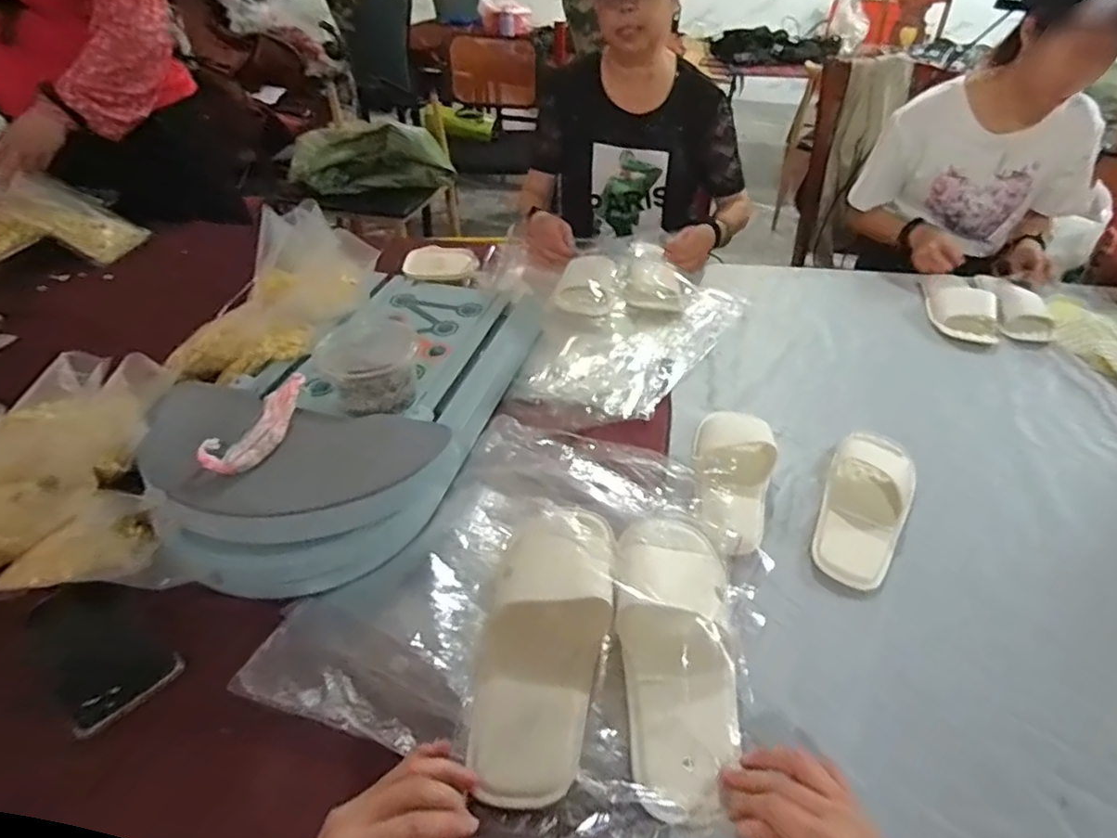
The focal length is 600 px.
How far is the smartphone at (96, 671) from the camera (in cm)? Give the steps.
Opposite edges: (57, 590), (135, 708)
Physical size across the view: about 13.2 cm
Size in pixels = sqrt((135 - 57)^2 + (708 - 590)^2) = 141 px
Distance = focal length * physical size / size in pixels = 600 * 13.2 / 141 = 56.2 cm
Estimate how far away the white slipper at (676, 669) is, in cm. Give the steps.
Opposite edges: (664, 517), (692, 822)
Physical size across the view: about 27.8 cm
Size in pixels = sqrt((692 - 664)^2 + (822 - 517)^2) = 306 px
Distance = focal length * physical size / size in pixels = 600 * 27.8 / 306 = 54.5 cm
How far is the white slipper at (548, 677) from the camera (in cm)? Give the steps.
Opposite edges: (572, 509), (504, 809)
Physical size across the view: about 27.0 cm
Size in pixels = sqrt((572 - 504)^2 + (809 - 509)^2) = 308 px
Distance = focal length * physical size / size in pixels = 600 * 27.0 / 308 = 52.6 cm
